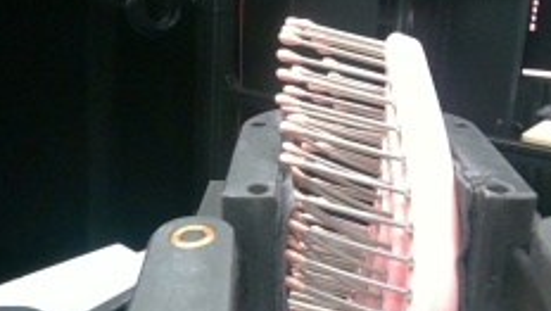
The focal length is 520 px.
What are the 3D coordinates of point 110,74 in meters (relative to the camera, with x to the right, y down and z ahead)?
(-0.433, -0.215, 1.382)

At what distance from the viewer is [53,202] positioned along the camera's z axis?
4.447 feet

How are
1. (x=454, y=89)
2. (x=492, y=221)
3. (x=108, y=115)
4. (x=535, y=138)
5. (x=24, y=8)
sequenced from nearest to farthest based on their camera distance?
(x=492, y=221) → (x=535, y=138) → (x=24, y=8) → (x=108, y=115) → (x=454, y=89)

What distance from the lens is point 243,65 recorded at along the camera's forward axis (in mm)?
1524

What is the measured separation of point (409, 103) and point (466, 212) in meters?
0.023

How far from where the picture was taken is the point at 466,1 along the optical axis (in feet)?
5.609

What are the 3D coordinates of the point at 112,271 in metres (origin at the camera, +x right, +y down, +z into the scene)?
(-0.189, 0.135, 0.629)

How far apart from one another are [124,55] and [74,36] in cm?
14.4

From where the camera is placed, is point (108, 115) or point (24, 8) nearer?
point (24, 8)

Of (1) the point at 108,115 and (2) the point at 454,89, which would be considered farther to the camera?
(2) the point at 454,89

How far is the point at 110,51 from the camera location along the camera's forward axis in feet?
4.481

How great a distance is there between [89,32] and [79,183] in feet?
1.298

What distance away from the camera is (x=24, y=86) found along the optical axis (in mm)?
1236

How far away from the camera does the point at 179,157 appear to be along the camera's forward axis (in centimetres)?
159.6

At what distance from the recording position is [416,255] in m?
0.082

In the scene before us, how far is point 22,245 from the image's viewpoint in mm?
1328

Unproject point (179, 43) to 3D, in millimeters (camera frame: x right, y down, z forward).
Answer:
(-278, -327, 1507)

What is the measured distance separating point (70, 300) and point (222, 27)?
103.2cm

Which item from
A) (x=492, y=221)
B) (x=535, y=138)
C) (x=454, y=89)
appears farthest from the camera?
(x=454, y=89)

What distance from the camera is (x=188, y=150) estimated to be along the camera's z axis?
1.618 metres

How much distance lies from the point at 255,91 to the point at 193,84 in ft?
0.623

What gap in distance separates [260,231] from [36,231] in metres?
1.407

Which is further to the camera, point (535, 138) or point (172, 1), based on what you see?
point (172, 1)
